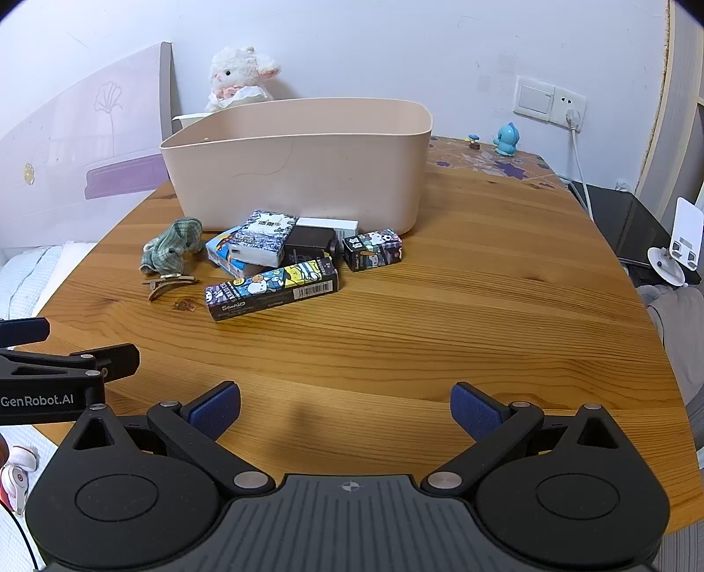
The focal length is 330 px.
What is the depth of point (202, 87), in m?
0.60
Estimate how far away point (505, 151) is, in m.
0.56
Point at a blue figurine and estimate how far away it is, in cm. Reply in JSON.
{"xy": [508, 140], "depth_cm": 54.0}
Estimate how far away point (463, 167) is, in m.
0.50
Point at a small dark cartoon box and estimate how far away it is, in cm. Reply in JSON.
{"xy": [372, 250], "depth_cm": 29.6}
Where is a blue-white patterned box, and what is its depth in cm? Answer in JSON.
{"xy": [264, 238], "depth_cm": 28.1}
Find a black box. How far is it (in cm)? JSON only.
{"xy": [310, 244], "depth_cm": 28.8}
